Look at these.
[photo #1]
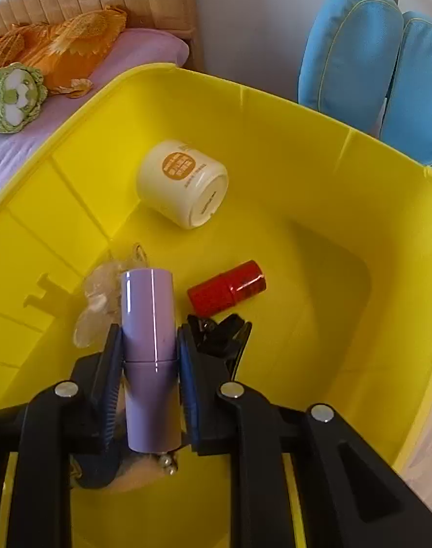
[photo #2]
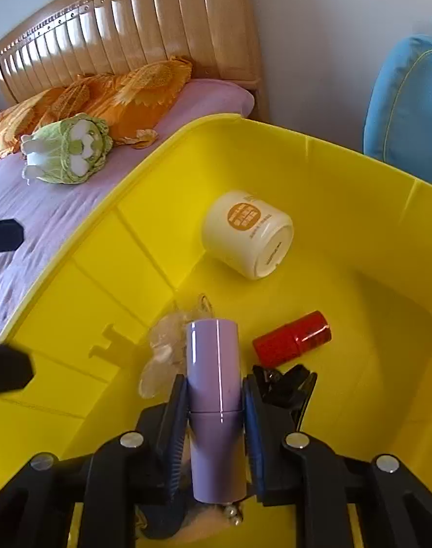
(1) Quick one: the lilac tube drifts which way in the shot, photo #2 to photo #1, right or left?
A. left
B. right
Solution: A.
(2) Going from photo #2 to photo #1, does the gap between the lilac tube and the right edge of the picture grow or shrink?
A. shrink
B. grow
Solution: B.
